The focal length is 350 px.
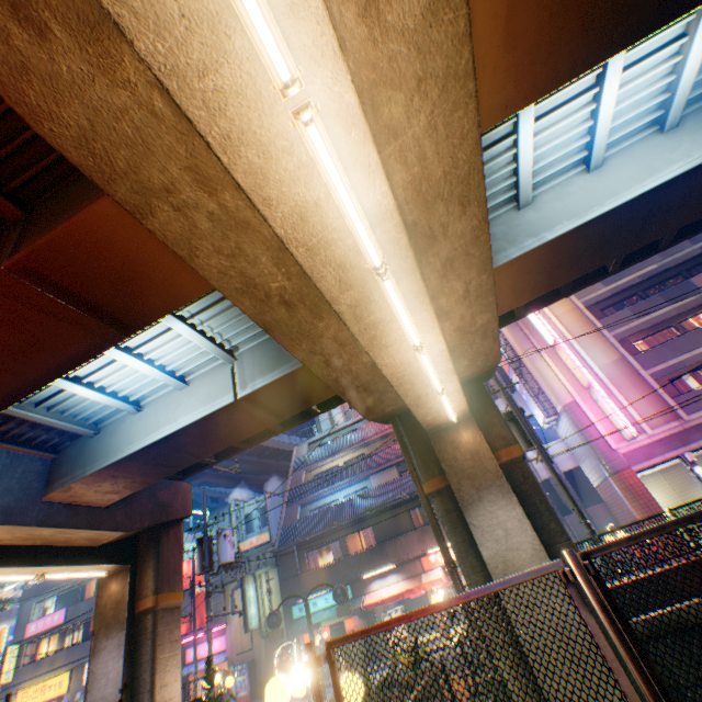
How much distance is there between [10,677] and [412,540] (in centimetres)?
3609

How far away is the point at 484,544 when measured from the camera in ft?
31.2

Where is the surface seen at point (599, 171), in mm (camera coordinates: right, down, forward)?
(5945, -4291, 8398)

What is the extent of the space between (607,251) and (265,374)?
9469 millimetres

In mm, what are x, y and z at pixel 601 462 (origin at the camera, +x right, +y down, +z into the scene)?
(14716, 6537, 20609)

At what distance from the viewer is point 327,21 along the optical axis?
2.94 m

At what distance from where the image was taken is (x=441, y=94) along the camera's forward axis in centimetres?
422

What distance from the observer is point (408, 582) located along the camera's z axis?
2120 cm

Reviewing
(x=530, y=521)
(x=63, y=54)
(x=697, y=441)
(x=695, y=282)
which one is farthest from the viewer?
(x=695, y=282)

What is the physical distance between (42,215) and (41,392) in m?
5.92

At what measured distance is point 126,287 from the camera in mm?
5984

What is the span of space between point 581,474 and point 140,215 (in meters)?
30.3

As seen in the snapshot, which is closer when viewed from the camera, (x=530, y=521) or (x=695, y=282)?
(x=530, y=521)

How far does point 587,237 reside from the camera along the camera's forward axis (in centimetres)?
838

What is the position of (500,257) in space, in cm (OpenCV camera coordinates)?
(357, -223, 836)

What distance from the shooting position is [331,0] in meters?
3.31

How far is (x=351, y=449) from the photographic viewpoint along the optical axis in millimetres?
30250

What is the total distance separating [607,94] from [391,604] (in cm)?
2930

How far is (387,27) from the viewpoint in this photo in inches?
141

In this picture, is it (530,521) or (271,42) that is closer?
(271,42)

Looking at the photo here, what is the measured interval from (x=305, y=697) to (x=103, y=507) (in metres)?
15.4

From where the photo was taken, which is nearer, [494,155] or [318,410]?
[494,155]

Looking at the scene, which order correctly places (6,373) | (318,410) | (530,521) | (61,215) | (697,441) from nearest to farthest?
1. (61,215)
2. (6,373)
3. (530,521)
4. (318,410)
5. (697,441)
